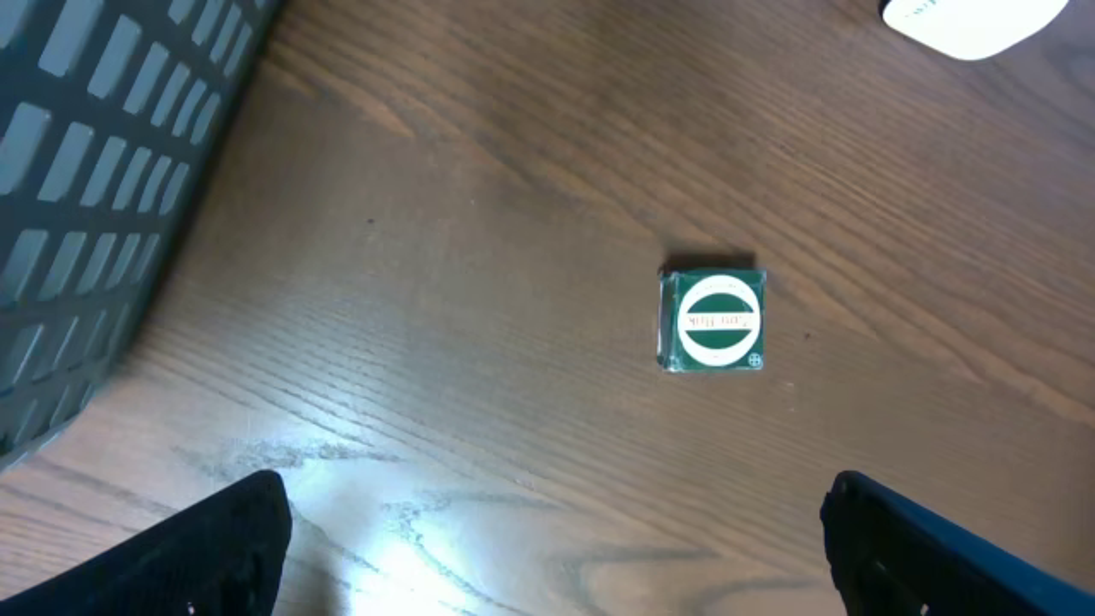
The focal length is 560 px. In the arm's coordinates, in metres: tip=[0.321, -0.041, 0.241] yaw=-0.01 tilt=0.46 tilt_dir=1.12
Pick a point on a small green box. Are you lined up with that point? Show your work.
Small green box: pixel (712, 298)
Where the gripper would land: (463, 346)
Offset right in the picture ~ 0.150 m
Offset up in the picture ~ 0.031 m
Picture right, in the arm's axes = (cos(yaw), sin(yaw)) = (cos(-0.01), sin(-0.01)) = (1.000, -0.010)
Picture up, in the arm's axes = (-sin(yaw), cos(yaw)) = (0.010, 1.000)
Move = offset right * picture right + offset up * picture up = 0.150 * (1.000, -0.010) + 0.031 * (0.010, 1.000) = (0.150, 0.029) m
Target = tip + move = (0.321, -0.041) + (0.150, 0.029) = (0.471, -0.012) m
Distance to move = sqrt(0.150**2 + 0.029**2) = 0.153 m
Lined up (within 0.02 m)? 0.153 >= 0.02, so no
